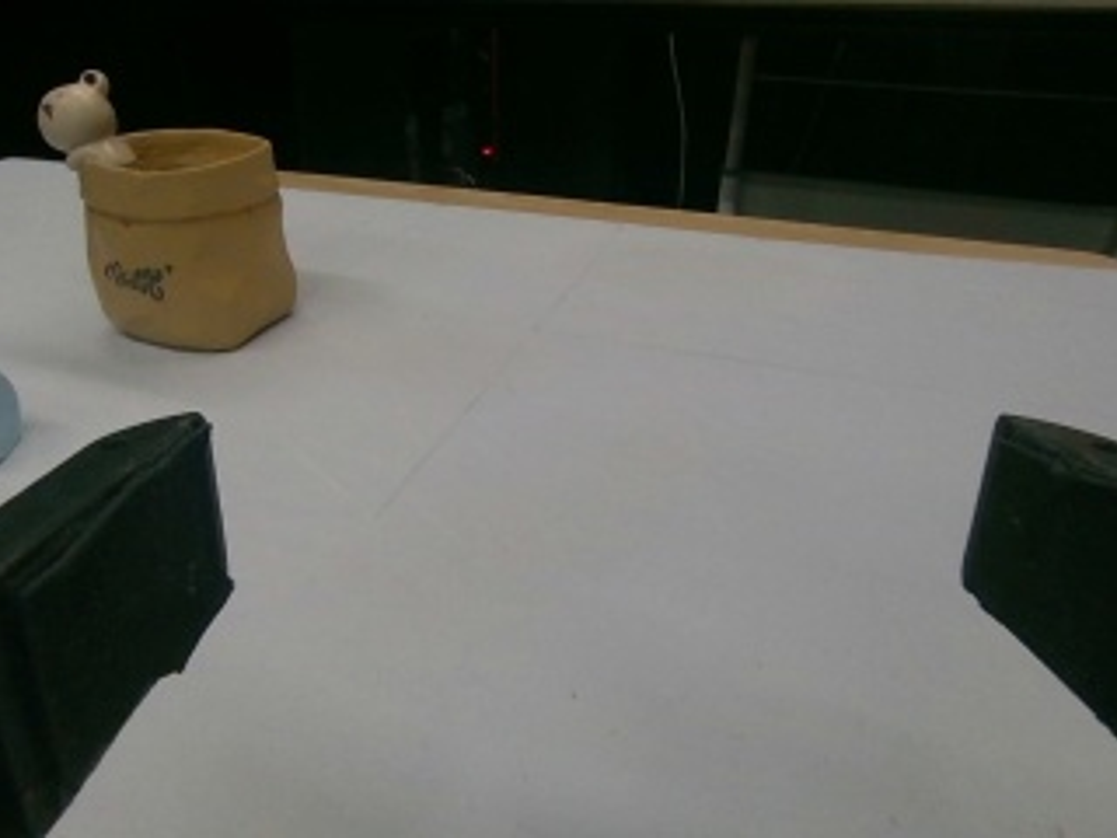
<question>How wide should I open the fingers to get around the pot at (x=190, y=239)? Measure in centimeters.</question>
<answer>Somewhere near 7.8 centimetres.</answer>
